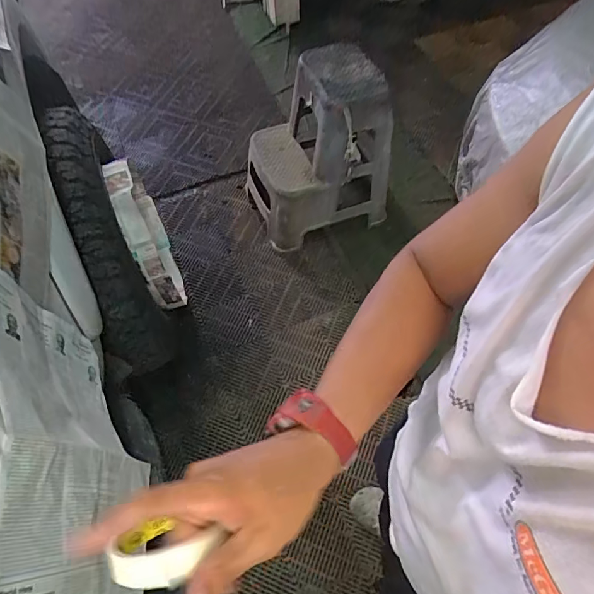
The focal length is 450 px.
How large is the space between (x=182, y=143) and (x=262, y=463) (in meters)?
2.201

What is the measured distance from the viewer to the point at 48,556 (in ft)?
1.465

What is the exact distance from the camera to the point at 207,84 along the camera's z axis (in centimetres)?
240.3

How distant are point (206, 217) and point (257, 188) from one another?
1.409ft

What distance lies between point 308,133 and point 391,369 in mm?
1612

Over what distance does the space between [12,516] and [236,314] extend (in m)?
1.315

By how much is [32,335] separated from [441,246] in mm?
563

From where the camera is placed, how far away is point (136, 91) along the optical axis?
2.349 meters

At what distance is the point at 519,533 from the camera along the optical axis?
27.2 cm

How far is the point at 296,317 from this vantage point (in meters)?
1.774

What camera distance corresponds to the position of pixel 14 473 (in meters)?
0.440

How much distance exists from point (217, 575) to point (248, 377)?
1345 mm

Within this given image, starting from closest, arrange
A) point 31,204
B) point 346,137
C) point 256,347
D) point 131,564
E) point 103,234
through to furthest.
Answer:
point 131,564
point 31,204
point 103,234
point 346,137
point 256,347

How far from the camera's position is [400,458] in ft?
1.512

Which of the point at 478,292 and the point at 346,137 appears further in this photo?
the point at 346,137

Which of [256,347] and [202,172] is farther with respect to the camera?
[202,172]

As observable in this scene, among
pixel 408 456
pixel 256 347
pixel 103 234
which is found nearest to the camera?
pixel 408 456

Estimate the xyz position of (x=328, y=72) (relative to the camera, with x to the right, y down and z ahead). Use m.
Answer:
(0.105, -0.740, 1.474)

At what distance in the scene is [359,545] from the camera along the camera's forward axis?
1.348 m

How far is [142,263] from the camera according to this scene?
1.258 m

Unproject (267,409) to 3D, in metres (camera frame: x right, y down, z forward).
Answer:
(-0.107, 0.403, 1.605)

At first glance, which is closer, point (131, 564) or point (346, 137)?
point (131, 564)

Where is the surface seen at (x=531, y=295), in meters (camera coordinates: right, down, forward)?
(0.145, -0.001, 0.276)
